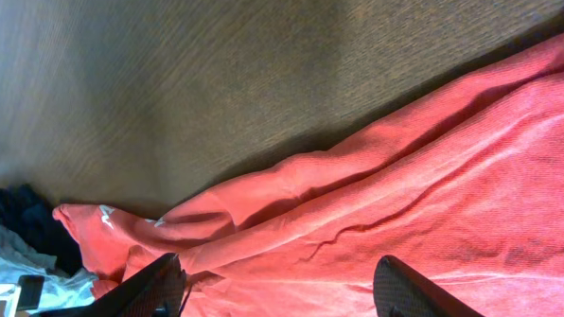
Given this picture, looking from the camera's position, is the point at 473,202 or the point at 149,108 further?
the point at 149,108

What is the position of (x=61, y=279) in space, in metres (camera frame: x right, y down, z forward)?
(-0.381, 0.210, 0.522)

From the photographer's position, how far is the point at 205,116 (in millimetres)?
229

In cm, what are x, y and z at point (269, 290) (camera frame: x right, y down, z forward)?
(-1.2, 12.1, 28.1)

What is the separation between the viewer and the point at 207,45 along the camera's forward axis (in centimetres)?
19.9

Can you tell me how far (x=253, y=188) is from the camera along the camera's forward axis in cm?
21.9

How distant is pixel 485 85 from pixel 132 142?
0.29 metres

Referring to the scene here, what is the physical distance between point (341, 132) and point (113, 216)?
0.31 meters

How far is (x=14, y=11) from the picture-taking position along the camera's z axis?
0.31m

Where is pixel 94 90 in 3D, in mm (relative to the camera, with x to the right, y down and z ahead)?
(-184, -67, 296)

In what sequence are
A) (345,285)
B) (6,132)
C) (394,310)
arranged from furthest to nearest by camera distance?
(6,132)
(345,285)
(394,310)

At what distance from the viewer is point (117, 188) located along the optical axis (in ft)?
1.19

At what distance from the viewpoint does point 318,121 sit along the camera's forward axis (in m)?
0.18

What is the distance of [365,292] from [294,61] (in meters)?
0.17

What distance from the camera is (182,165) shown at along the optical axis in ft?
0.89

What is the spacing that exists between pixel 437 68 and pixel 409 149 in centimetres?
3.9

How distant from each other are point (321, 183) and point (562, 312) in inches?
5.31

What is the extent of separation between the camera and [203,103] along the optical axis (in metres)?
0.22

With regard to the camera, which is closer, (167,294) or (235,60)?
(167,294)

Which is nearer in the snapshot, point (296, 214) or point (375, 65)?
point (375, 65)

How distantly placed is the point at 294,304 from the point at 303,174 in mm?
144

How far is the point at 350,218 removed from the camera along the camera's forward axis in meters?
0.19

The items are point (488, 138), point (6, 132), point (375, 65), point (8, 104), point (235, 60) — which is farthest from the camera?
point (6, 132)
